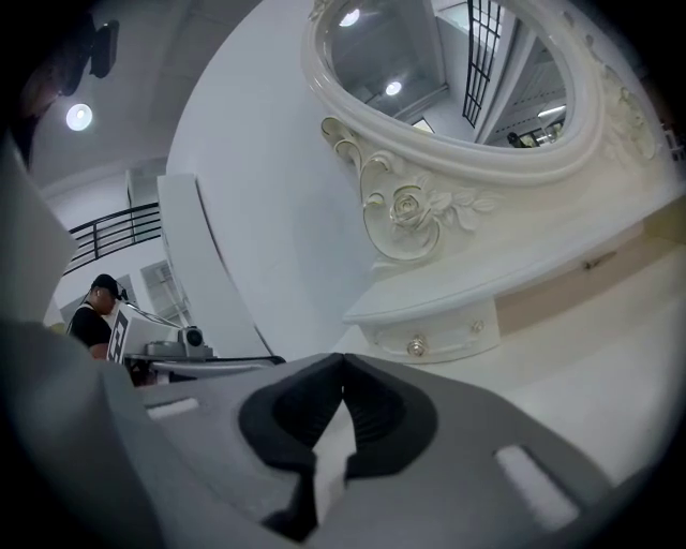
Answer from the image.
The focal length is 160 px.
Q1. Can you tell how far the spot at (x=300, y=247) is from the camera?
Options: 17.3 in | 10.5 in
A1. 17.3 in

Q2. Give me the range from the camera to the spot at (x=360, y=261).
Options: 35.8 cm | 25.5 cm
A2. 35.8 cm

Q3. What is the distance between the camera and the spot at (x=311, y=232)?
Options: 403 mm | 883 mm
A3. 403 mm

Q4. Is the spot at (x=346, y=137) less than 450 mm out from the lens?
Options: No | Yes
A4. Yes

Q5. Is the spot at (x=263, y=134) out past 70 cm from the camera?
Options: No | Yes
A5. No

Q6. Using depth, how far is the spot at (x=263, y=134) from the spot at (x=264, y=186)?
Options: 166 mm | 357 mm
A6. 166 mm

